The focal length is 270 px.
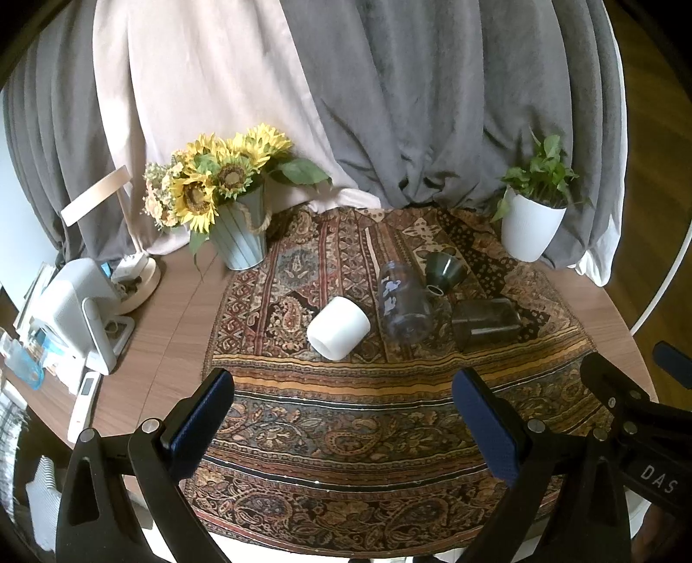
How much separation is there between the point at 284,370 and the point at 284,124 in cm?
44.0

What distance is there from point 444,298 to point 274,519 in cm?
40.1

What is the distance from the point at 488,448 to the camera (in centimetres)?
6.9

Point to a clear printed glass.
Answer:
(402, 303)

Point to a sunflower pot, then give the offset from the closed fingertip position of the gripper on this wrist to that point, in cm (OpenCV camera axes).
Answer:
(240, 234), offset (-18.9, -14.6, 33.0)

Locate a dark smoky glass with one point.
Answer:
(487, 323)

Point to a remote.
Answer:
[84, 405]

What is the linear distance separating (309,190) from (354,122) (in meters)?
0.203

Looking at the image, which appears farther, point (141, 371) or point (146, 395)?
point (141, 371)

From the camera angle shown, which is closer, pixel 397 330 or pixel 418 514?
pixel 418 514

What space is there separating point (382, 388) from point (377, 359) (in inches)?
1.74

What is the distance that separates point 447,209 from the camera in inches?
24.14

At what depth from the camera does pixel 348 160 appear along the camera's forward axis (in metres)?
0.518

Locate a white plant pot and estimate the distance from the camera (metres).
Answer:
(530, 230), 0.400 metres

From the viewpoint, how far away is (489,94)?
36.2cm

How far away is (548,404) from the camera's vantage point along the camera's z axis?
0.259m

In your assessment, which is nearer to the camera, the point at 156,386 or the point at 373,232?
the point at 156,386

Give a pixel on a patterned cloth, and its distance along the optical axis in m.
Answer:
(346, 416), 0.302 m

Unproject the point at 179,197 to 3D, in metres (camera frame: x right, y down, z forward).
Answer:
(-0.230, -0.137, 0.307)

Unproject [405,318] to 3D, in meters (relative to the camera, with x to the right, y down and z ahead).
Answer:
(0.088, 0.033, 0.368)

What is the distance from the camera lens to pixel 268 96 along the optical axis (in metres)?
0.387

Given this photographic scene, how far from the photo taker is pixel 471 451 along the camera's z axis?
0.246 meters

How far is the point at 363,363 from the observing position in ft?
1.161
